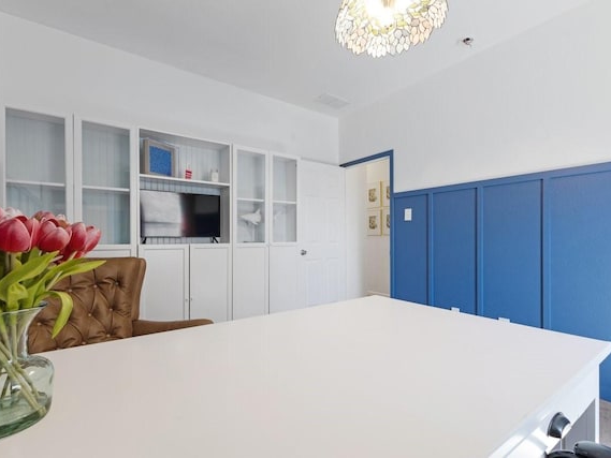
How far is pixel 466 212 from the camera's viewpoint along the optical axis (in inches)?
116

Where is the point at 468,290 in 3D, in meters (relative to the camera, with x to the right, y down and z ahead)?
(1.56, 0.59, 2.94)

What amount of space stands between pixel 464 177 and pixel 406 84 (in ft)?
4.18

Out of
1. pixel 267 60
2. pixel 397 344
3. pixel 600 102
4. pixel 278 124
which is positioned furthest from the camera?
pixel 278 124

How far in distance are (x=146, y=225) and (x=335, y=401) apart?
8.33 ft

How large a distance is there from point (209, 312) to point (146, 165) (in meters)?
1.44

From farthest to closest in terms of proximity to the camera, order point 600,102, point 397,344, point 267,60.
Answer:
point 267,60 > point 600,102 > point 397,344

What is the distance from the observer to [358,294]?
4.55 meters

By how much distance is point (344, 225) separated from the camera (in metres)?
4.31

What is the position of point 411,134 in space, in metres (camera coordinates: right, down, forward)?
(1.20, -1.06, 3.45)

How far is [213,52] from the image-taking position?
9.17ft

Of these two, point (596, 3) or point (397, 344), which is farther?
point (596, 3)

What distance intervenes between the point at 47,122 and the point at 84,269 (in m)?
2.63

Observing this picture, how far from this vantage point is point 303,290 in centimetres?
378

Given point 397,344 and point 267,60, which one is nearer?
point 397,344

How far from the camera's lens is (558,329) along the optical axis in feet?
7.80

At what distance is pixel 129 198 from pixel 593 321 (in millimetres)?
3730

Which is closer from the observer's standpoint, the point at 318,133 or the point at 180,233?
the point at 180,233

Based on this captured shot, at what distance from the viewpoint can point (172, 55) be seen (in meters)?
2.85

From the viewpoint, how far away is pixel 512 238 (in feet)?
8.61

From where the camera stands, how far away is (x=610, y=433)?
1.78 meters

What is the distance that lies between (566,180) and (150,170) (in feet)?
11.0

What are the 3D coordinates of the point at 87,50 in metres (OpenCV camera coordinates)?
(-1.87, -1.53, 2.61)
